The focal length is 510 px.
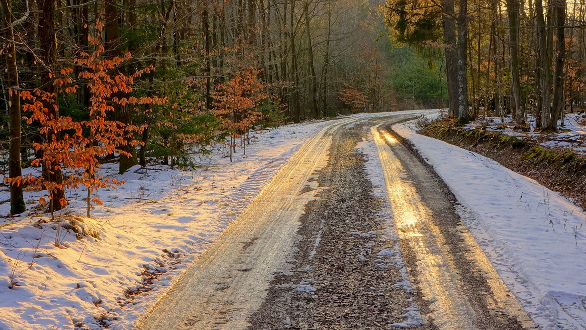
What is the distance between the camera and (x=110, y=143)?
31.6ft

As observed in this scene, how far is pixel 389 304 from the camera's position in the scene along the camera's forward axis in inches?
219

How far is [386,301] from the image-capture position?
222 inches

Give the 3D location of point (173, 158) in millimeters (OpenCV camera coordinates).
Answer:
(-3783, -238, 16539)

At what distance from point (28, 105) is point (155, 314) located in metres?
4.65

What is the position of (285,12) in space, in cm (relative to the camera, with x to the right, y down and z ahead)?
(-49, -1090, 3590)

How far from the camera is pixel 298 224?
899 cm

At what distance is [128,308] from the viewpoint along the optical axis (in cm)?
583

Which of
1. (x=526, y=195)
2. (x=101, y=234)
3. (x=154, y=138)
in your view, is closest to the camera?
(x=101, y=234)

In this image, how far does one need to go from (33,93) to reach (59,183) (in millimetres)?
3299

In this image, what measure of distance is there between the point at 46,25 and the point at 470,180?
9.97 m

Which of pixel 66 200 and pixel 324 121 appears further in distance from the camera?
pixel 324 121

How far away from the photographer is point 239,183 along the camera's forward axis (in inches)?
525

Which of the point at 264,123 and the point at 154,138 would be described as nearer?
the point at 154,138

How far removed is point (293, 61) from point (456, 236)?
28358 millimetres

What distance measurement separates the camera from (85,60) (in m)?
9.31

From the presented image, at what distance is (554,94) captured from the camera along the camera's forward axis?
732 inches

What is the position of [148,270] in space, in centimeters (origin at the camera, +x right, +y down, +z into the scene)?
(-194, 141, 708)

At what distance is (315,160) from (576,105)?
128ft

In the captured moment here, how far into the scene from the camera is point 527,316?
517 cm

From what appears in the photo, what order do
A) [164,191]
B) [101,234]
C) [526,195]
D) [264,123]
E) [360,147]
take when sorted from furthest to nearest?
[264,123] → [360,147] → [164,191] → [526,195] → [101,234]

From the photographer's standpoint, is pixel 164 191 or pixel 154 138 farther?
pixel 154 138

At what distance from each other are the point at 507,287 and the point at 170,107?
36.2ft
